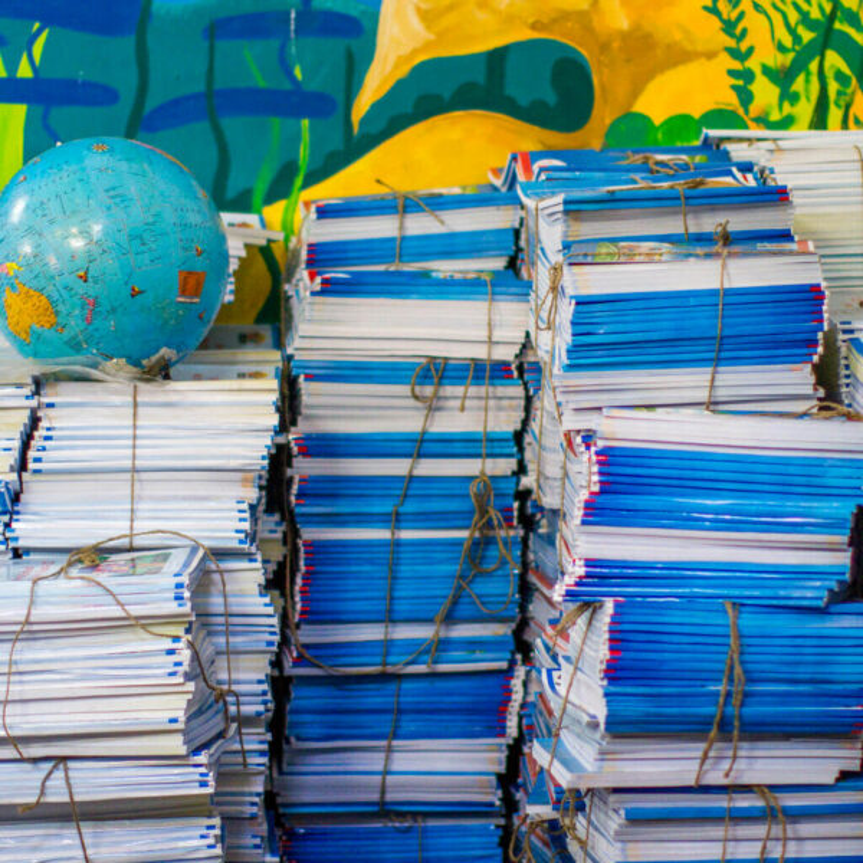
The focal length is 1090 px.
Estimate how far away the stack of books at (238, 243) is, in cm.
403.5
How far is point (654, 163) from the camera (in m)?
3.717
